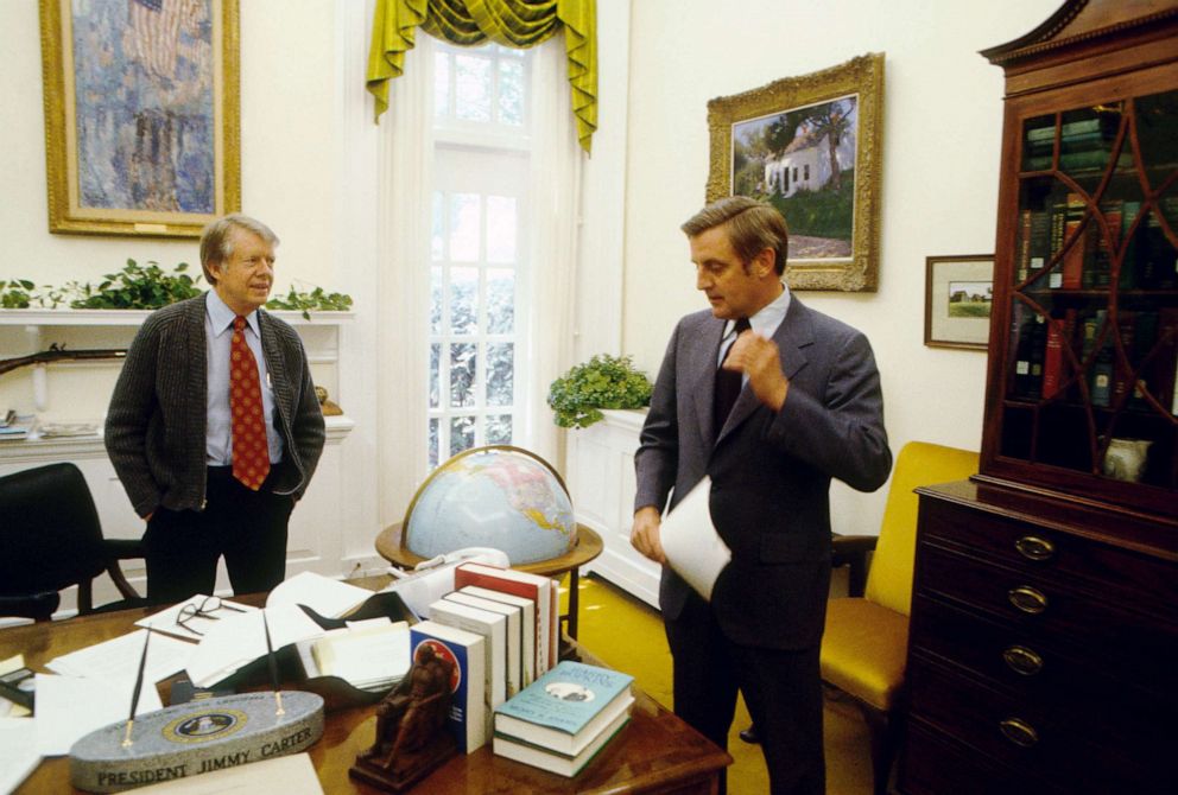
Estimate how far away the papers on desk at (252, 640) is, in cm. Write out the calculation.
Endpoints: (185, 672), (307, 615)
Real span ≈ 30.6 cm
Span in the image = √((307 - 185)² + (672 - 615)²) = 135 px
Focal length ≈ 830 px
Depth = focal length × real span / span in the image = 830 × 30.6 / 135 = 188.1 cm
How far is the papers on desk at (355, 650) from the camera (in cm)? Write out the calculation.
Endpoints: (311, 652), (410, 652)
Real span ≈ 21.2 cm
Span in the image = 410 - 311 = 99 px
Depth = focal length × real span / span in the image = 830 × 21.2 / 99 = 177.7 cm
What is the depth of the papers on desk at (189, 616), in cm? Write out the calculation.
Endpoints: (135, 625), (257, 608)
Real span ≈ 30.4 cm
Span in the image = √((257 - 135)² + (625 - 608)²) = 123 px
Depth = focal length × real span / span in the image = 830 × 30.4 / 123 = 205.1 cm
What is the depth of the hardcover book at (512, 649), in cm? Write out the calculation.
Endpoints: (453, 592), (518, 691)
Real span ≈ 21.8 cm
Span in the image = √((518 - 453)² + (691 - 592)²) = 118 px
Depth = focal length × real span / span in the image = 830 × 21.8 / 118 = 153.3 cm
